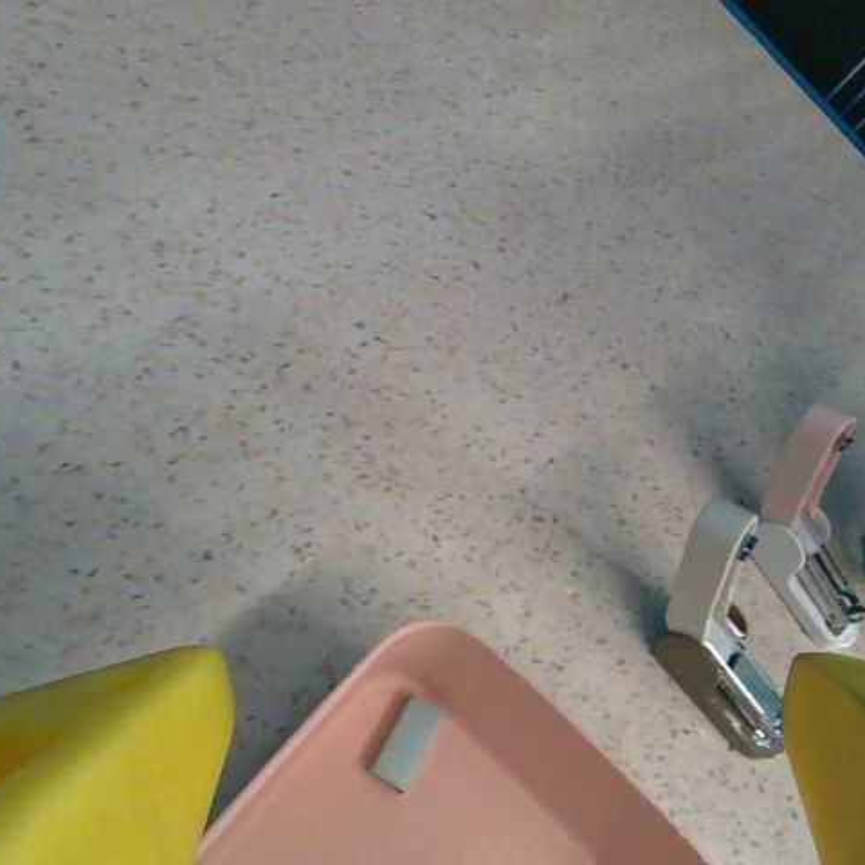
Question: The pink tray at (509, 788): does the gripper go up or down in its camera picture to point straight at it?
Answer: Down

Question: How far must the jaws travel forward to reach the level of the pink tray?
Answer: About 80 millimetres

